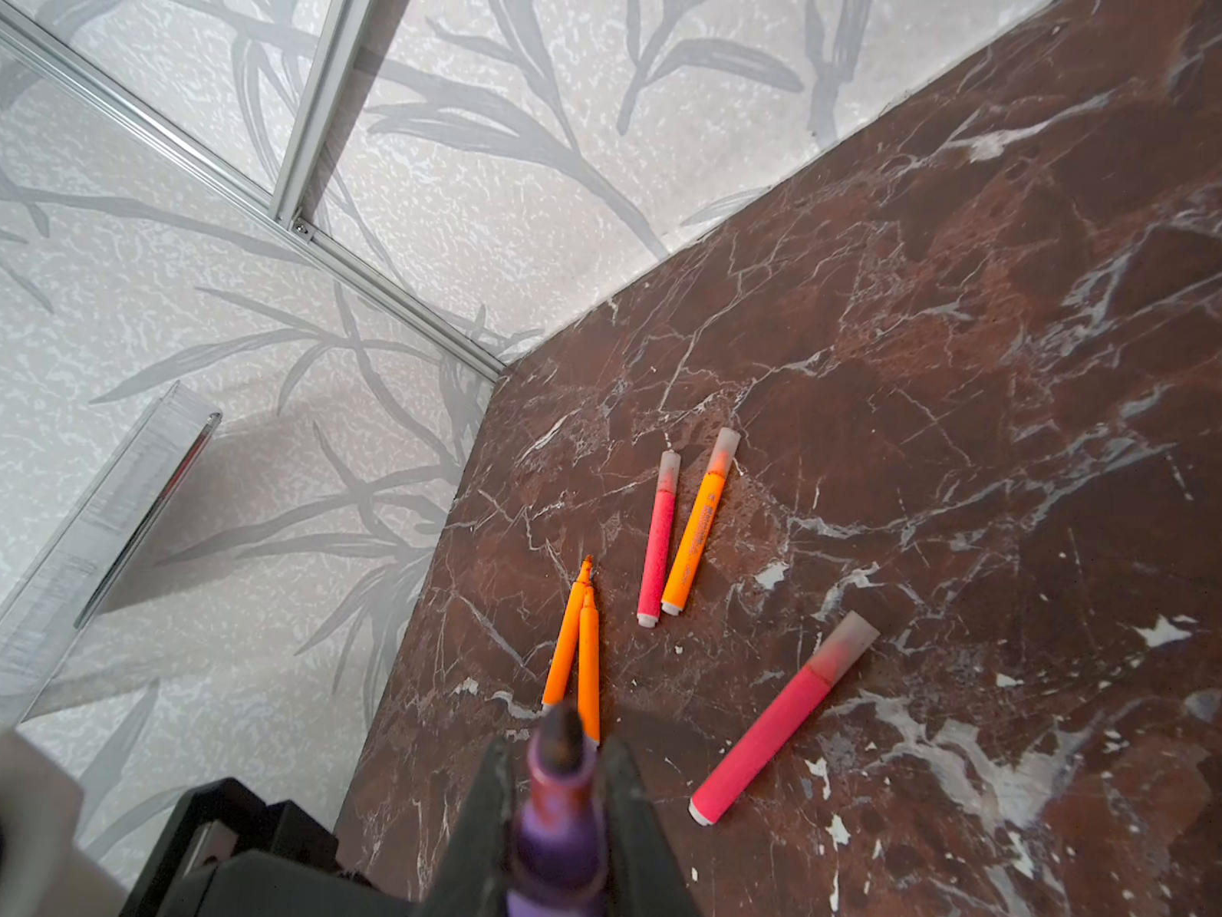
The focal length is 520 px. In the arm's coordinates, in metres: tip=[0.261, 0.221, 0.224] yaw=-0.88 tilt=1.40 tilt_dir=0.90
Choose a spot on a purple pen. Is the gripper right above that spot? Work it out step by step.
Purple pen: at (556, 852)
Spot straight below the gripper: (544, 760)
Error right in the image ≈ 0.019 m
Error up in the image ≈ -0.018 m
Image right, in the arm's axes = (cos(yaw), sin(yaw)) = (cos(-0.88), sin(-0.88)) = (0.637, -0.771)
Image up, in the arm's axes = (-sin(yaw), cos(yaw)) = (0.771, 0.637)
Move = error right * image right + error up * image up = 0.019 * (0.637, -0.771) + (-0.018) * (0.771, 0.637) = (-0.002, -0.026) m
Goal = tip + move = (0.261, 0.221) + (-0.002, -0.026) = (0.259, 0.195) m
Length of the move = sqrt((-0.002)^2 + (-0.026)^2) = 0.026 m
Lined up (within 0.02 m)? 0.026 >= 0.02, so no
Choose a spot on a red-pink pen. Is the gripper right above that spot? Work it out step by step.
Red-pink pen: at (653, 577)
Spot straight below the gripper: (544, 760)
Error right in the image ≈ -0.109 m (measured in the arm's xy plane; from this camera angle, the point appears right of the landing spot)
Error up in the image ≈ 0.193 m
Image right, in the arm's axes = (cos(yaw), sin(yaw)) = (cos(-0.88), sin(-0.88)) = (0.637, -0.771)
Image up, in the arm's axes = (-sin(yaw), cos(yaw)) = (0.771, 0.637)
Move = error right * image right + error up * image up = -0.109 * (0.637, -0.771) + 0.193 * (0.771, 0.637) = (0.079, 0.207) m
Goal = tip + move = (0.261, 0.221) + (0.079, 0.207) = (0.340, 0.428) m
Length of the move = sqrt(0.079^2 + 0.207^2) = 0.222 m
Lined up (within 0.02 m)? 0.222 >= 0.02, so no
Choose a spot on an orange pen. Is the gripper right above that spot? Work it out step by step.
Orange pen: at (694, 539)
Spot straight below the gripper: (544, 760)
Error right in the image ≈ -0.071 m (measured in the arm's xy plane; from this camera angle, the point appears right of the landing spot)
Error up in the image ≈ 0.201 m
Image right, in the arm's axes = (cos(yaw), sin(yaw)) = (cos(-0.88), sin(-0.88)) = (0.637, -0.771)
Image up, in the arm's axes = (-sin(yaw), cos(yaw)) = (0.771, 0.637)
Move = error right * image right + error up * image up = -0.071 * (0.637, -0.771) + 0.201 * (0.771, 0.637) = (0.110, 0.183) m
Goal = tip + move = (0.261, 0.221) + (0.110, 0.183) = (0.371, 0.404) m
Length of the move = sqrt(0.110^2 + 0.183^2) = 0.214 m
Lined up (within 0.02 m)? 0.214 >= 0.02, so no
